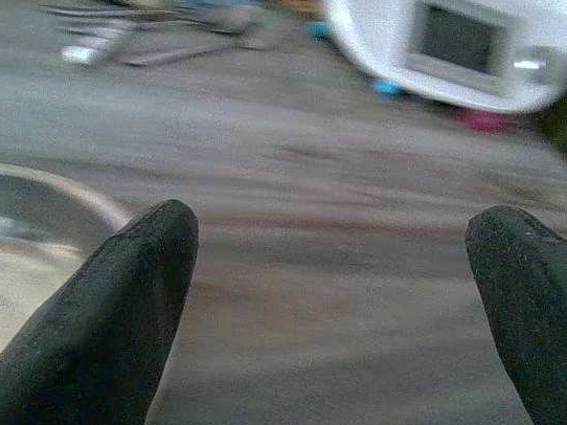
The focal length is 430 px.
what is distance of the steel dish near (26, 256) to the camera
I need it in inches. 6.1in
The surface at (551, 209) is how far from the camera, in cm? 32.6cm
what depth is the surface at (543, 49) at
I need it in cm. 40.7cm
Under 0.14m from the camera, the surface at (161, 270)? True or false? True
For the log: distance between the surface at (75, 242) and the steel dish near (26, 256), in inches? 0.7in
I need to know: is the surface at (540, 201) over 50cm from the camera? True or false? False
